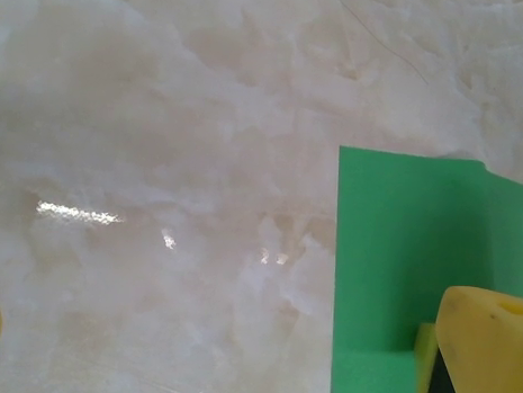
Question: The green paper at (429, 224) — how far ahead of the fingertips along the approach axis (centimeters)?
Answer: The gripper's remaining advance to be level with the green paper at (429, 224) is 11.1 centimetres.

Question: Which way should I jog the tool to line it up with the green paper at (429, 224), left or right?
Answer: To bring the tool in line with the green paper at (429, 224), nudge it right.

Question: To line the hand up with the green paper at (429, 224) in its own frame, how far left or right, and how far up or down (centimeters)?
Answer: The in-plane displacement from the gripper axis to the green paper at (429, 224) amounts to 10.5 centimetres right and 6.0 centimetres down.

